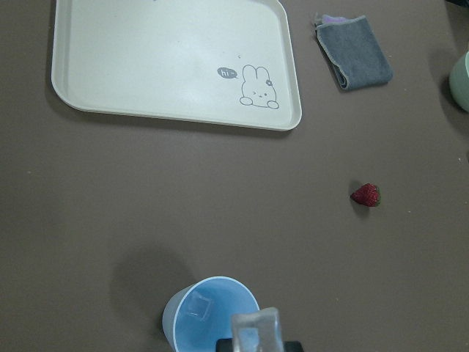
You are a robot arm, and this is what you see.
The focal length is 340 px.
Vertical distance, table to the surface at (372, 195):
2.7cm
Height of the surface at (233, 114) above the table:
0.0cm
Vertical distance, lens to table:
35.6cm
